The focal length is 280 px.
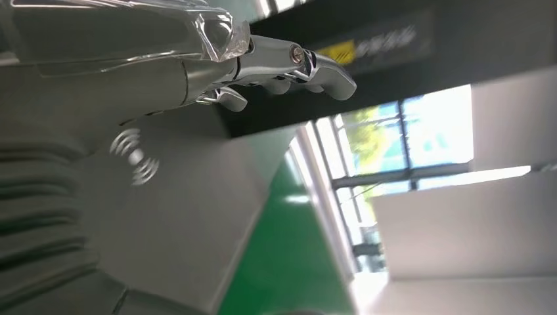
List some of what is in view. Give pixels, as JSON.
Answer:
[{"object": "white wireless symbol", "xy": [134, 155]}]

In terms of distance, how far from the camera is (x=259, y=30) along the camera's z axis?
346 millimetres
